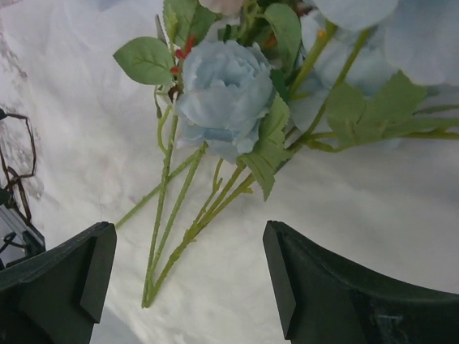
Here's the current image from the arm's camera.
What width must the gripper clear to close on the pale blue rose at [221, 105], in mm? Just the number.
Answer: 39
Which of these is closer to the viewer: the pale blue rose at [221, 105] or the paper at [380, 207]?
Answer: pale blue rose
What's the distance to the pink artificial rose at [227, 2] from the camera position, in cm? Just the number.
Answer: 18.1
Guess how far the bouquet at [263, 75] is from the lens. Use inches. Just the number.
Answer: 5.3
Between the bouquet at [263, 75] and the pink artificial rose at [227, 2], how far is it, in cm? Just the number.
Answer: 7.5
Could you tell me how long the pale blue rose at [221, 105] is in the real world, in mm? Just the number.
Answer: 58
